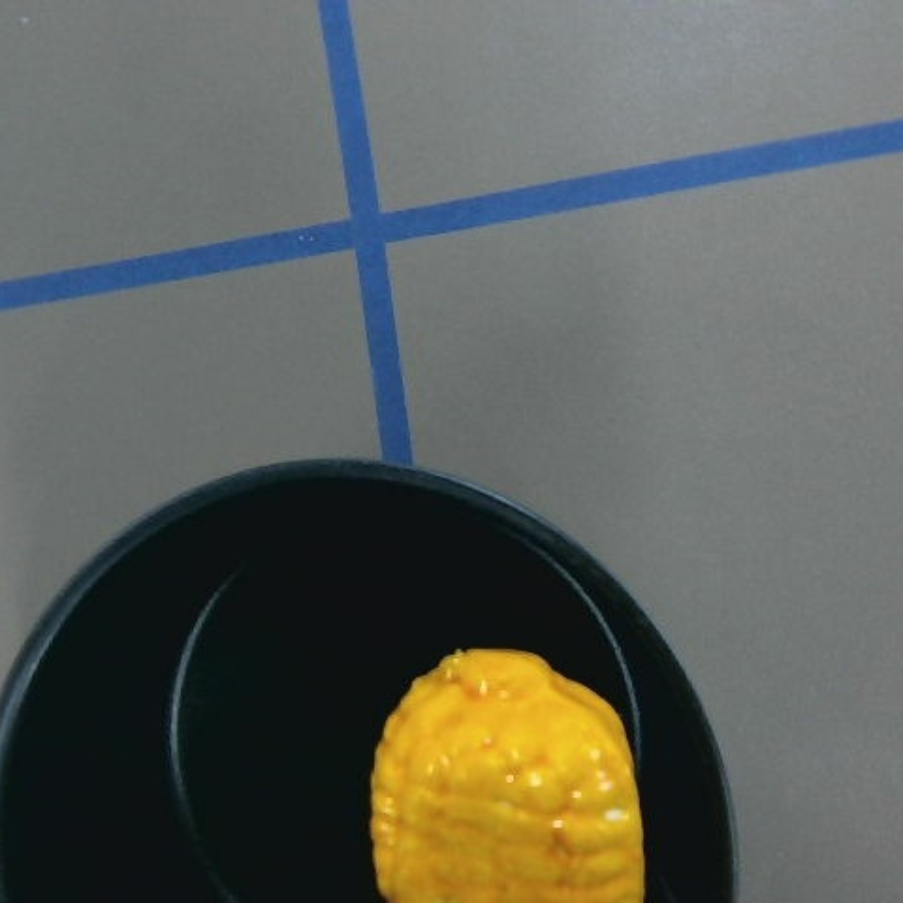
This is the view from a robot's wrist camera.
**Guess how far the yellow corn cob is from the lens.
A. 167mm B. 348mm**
A.

